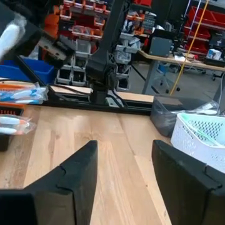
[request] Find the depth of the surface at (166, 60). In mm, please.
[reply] 2215 millimetres.
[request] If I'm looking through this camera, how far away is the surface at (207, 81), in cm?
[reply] Somewhere near 481.0 centimetres.
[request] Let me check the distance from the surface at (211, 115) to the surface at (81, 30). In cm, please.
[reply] Straight line: 195.2 centimetres.
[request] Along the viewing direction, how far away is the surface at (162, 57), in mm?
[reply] Maybe 2247 millimetres.
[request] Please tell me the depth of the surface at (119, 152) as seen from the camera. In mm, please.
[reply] Close to 486 millimetres.
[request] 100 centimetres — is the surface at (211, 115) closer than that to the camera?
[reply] yes
